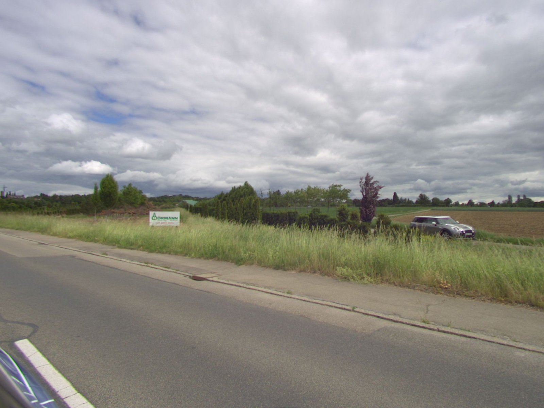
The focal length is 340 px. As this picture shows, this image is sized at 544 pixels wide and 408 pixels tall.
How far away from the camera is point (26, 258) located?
37.3 ft

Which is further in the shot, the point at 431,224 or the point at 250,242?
the point at 431,224

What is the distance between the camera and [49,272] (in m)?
8.68

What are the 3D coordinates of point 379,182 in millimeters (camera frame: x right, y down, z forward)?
(7604, -1512, 23605)

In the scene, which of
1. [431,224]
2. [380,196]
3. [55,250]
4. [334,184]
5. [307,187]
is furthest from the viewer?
[307,187]

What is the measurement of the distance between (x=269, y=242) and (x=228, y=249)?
74.6 inches

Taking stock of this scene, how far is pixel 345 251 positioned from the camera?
8.02 metres

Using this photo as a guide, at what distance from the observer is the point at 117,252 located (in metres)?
12.7

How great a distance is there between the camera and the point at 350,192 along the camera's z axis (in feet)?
91.9

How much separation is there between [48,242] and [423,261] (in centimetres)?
1791

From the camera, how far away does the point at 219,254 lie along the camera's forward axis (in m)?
10.5

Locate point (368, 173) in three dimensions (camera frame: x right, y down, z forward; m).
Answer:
(6.95, -2.11, 24.01)

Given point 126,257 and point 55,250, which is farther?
point 55,250

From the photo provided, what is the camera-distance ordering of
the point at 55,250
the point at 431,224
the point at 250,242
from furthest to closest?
the point at 431,224 > the point at 55,250 > the point at 250,242

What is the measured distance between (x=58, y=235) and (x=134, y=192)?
33319 millimetres

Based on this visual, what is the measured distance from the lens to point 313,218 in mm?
21936

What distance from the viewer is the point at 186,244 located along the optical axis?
12.2 metres

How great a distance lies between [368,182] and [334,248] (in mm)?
16222

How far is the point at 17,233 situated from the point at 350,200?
24732 mm

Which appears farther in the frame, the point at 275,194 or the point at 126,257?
the point at 275,194

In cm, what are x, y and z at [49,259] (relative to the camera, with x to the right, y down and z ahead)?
(-727, 177, 1152)

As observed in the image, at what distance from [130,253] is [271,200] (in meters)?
34.6

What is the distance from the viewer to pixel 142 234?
50.1 feet
